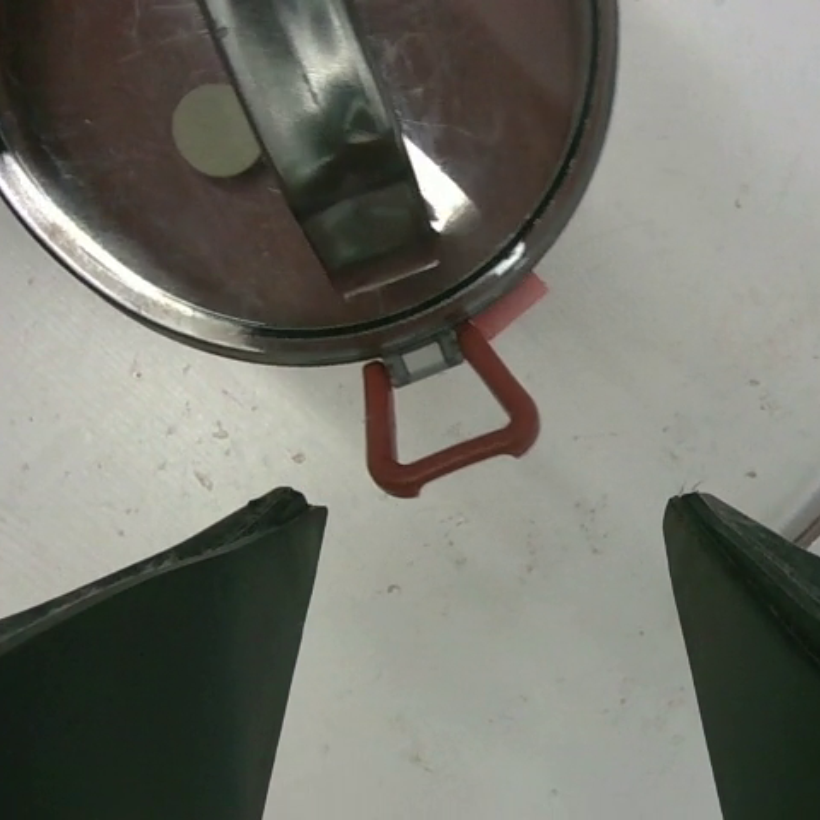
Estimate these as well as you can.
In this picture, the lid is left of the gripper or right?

From what I can see, left.

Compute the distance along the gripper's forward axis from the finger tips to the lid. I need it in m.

Roughly 0.036 m ahead of the tips.

